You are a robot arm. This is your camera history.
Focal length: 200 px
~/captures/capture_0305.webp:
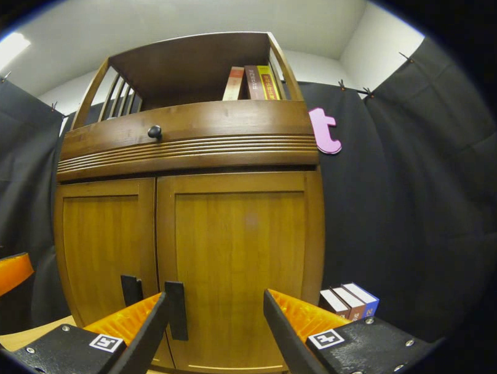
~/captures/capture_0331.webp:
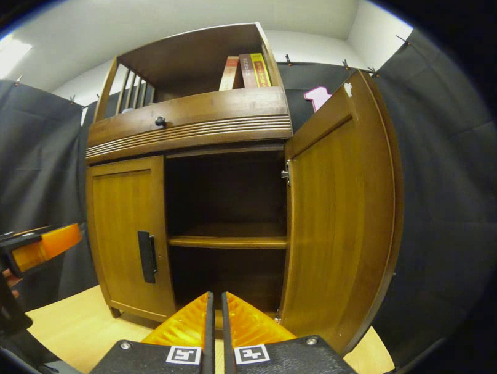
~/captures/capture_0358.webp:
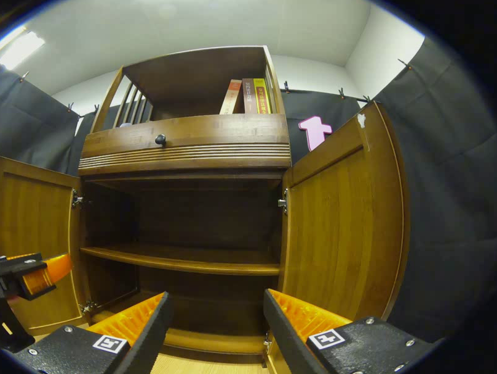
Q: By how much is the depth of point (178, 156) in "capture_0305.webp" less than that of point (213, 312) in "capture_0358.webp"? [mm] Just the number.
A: 302
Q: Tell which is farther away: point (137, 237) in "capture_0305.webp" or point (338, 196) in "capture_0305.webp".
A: point (338, 196) in "capture_0305.webp"
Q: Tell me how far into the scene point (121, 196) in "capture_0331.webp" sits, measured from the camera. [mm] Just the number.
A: 434
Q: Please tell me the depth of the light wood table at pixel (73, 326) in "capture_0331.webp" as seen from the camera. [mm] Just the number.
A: 293
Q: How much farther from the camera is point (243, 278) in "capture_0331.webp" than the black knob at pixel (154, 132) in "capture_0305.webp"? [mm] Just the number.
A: 456
